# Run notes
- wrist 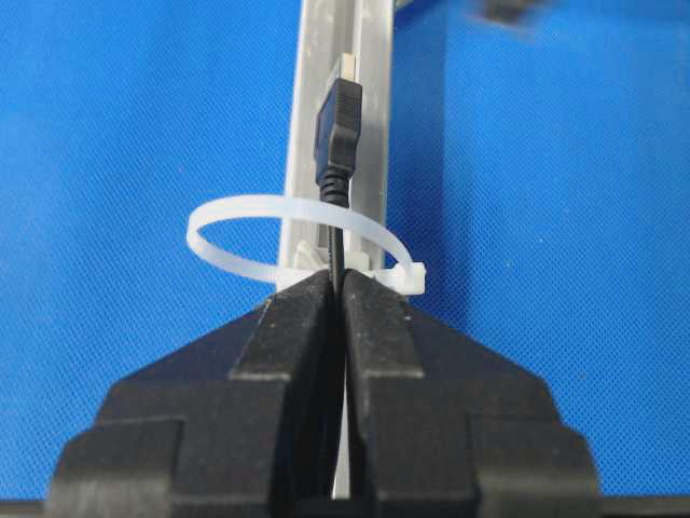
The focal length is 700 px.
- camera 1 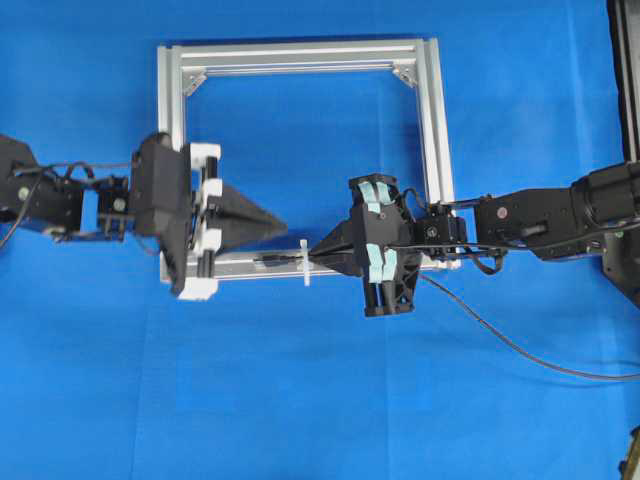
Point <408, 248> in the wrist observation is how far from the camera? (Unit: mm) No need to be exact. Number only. 227
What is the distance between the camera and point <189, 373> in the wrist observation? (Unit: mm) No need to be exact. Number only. 82
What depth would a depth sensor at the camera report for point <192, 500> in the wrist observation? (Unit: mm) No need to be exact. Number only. 61
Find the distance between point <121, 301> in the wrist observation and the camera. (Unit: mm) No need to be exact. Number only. 215
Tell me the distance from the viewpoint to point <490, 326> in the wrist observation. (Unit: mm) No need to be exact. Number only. 219
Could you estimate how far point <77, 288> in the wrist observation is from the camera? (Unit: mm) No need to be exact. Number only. 215
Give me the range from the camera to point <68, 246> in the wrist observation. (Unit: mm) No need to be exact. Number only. 220
